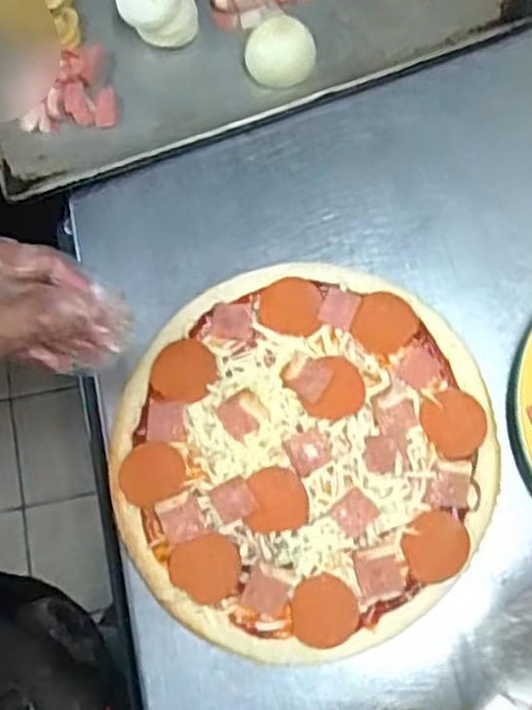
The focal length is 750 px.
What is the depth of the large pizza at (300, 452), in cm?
50.9
